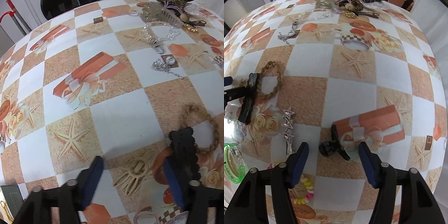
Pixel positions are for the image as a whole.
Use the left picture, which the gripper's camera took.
Depth-wise, point 93,24 exceeds point 170,28 by 2.8 cm.
Of the long black hair clip near 184,150 and the desk near 123,117, the camera is closer to the long black hair clip.
The scene depth at point 135,67 is 15.6 cm.
The estimated depth of point 54,94 from the camera is 16.2 cm.
